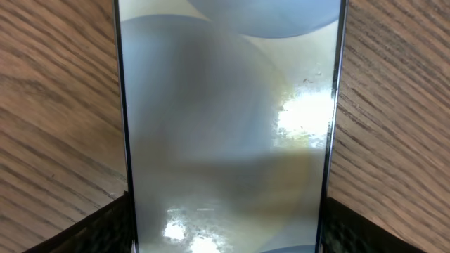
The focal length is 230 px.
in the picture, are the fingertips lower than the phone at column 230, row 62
yes
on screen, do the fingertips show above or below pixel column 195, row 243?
above
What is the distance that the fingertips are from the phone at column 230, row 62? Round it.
2 in
